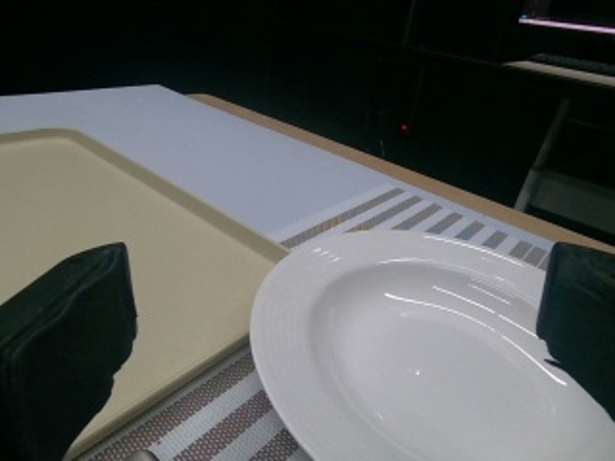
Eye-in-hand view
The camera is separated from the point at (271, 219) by 36.3cm.
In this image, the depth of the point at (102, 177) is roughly 38.5cm.
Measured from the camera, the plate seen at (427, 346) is 23.8cm away.
